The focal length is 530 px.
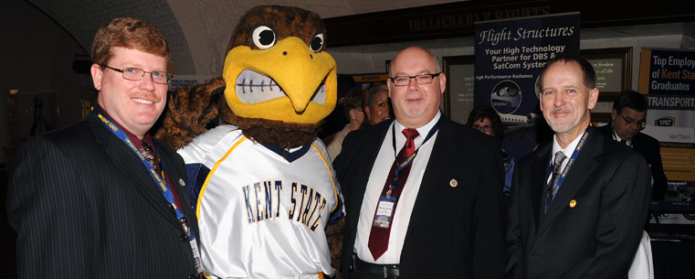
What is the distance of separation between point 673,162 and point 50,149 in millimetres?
6605

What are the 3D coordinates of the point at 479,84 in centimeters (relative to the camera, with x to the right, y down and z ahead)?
(138, -57, 554)

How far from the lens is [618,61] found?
7.42m

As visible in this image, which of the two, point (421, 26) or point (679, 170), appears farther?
point (421, 26)

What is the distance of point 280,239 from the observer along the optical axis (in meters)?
2.23

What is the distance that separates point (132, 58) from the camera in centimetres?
170

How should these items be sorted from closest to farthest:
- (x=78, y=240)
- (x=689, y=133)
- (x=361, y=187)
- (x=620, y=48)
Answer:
(x=78, y=240), (x=361, y=187), (x=689, y=133), (x=620, y=48)

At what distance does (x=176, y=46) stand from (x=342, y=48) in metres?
2.85

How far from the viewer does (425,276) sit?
2.29 metres

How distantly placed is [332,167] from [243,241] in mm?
702

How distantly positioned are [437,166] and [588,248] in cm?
69

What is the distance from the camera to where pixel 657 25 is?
6348 millimetres

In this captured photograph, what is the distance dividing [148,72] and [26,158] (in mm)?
458

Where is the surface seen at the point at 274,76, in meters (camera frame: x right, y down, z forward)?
(-0.30, -0.26, 2.21)

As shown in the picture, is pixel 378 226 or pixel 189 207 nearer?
pixel 189 207

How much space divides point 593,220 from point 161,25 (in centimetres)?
744

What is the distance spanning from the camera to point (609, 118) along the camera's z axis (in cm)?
755

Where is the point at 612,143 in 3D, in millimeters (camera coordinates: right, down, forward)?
(1101, 15, 2205)

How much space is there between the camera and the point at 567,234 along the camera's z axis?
212 cm

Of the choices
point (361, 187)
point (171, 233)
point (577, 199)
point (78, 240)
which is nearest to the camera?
point (78, 240)

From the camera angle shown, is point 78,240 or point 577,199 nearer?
point 78,240

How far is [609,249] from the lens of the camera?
6.72 feet

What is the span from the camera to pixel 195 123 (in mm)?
2283
